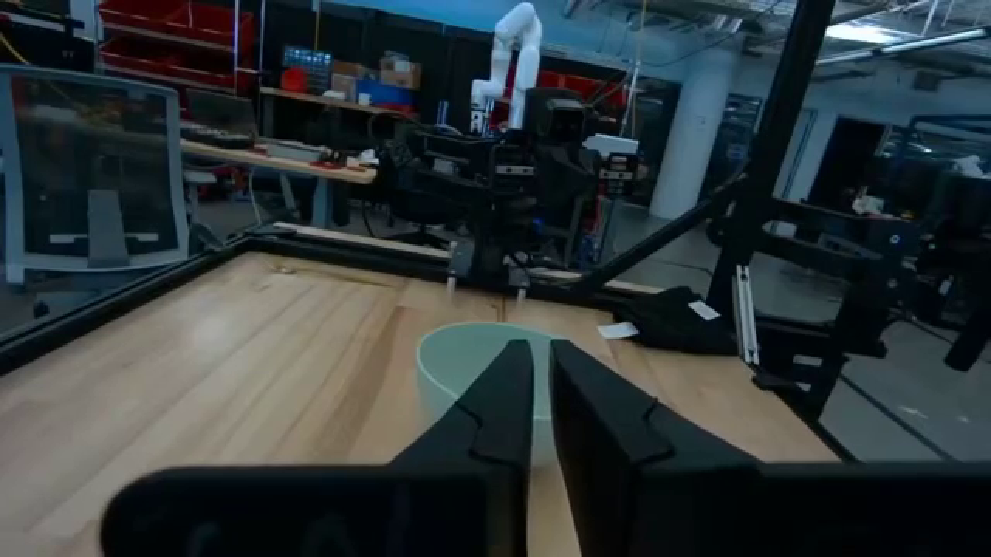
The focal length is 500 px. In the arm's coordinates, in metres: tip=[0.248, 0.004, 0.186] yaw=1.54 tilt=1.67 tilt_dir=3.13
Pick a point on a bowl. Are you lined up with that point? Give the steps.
Bowl: at (449, 355)
Spot straight below the gripper: below the picture
Offset right in the picture: about -0.027 m
Offset up in the picture: about 0.261 m
Picture right, in the arm's axes = (cos(yaw), sin(yaw)) = (cos(1.54), sin(1.54)) = (0.031, 1.000)
Picture up, in the arm's axes = (-sin(yaw), cos(yaw)) = (-1.000, 0.031)
Move = offset right * picture right + offset up * picture up = -0.027 * (0.031, 1.000) + 0.261 * (-1.000, 0.031) = (-0.262, -0.019) m
Goal = tip + move = (0.248, 0.004) + (-0.262, -0.019) = (-0.014, -0.015) m
Distance to move = sqrt((-0.262)^2 + (-0.019)^2) = 0.263 m
Lined up (within 0.02 m)? 0.263 >= 0.02, so no
